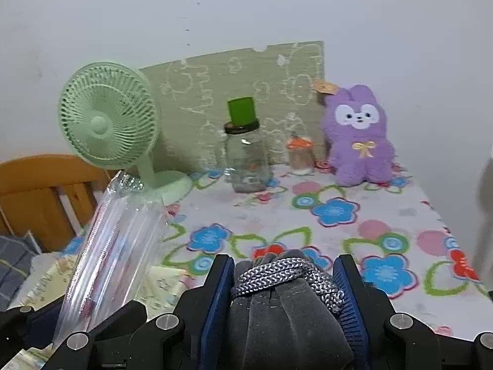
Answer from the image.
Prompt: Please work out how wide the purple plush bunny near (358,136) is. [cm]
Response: 13.3

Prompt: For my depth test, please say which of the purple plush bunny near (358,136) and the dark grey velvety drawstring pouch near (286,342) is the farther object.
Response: purple plush bunny

